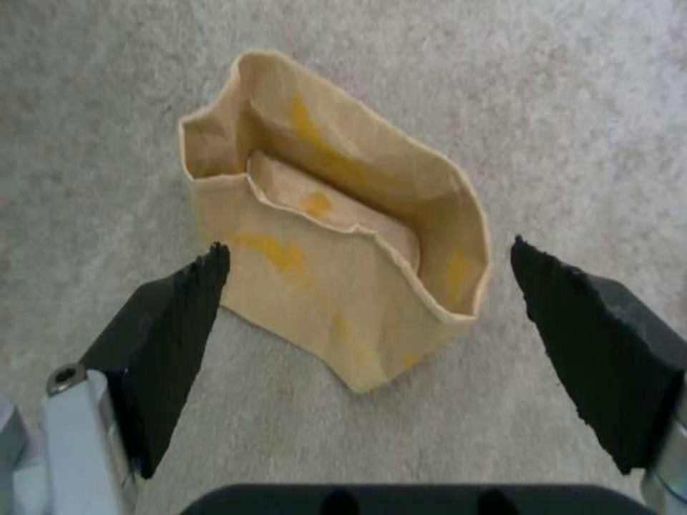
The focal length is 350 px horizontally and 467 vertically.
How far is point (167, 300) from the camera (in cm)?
8.8
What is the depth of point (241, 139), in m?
0.217
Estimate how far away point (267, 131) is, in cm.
22.4
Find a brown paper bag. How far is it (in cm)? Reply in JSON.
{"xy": [336, 236], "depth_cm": 20.7}
